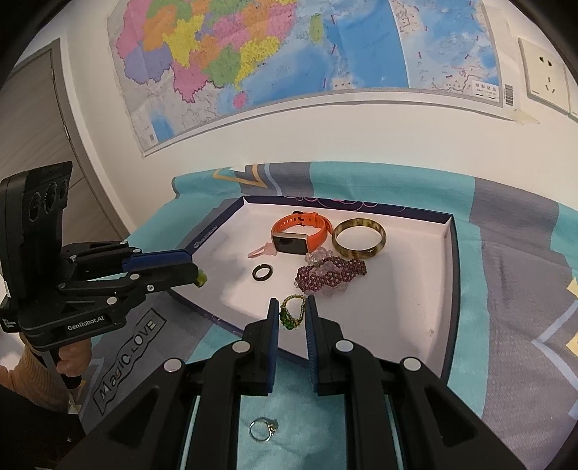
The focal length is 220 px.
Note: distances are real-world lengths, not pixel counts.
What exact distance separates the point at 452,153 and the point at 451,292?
0.198 m

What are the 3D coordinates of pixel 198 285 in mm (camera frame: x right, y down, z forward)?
(-75, 29, 170)

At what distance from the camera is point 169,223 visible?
42.0 cm

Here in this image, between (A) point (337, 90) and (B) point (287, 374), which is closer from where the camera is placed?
(B) point (287, 374)

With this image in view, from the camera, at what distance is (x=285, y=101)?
290mm

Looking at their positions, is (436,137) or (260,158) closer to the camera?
(436,137)

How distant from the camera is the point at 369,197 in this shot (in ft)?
1.014

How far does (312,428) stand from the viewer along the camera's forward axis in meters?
0.116

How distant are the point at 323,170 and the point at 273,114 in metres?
0.129

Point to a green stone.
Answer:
[290, 313]

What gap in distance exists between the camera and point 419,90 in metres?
0.189

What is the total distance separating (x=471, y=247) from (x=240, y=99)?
0.415m

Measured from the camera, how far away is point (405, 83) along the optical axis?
193mm

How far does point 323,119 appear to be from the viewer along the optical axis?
28.7 centimetres

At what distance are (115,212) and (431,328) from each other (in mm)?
1582

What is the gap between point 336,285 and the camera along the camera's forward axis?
0.196 meters

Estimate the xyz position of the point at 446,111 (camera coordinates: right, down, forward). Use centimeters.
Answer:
(19.9, -17.6, 18.7)

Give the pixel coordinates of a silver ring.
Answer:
(263, 428)

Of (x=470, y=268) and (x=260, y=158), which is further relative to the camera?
(x=260, y=158)
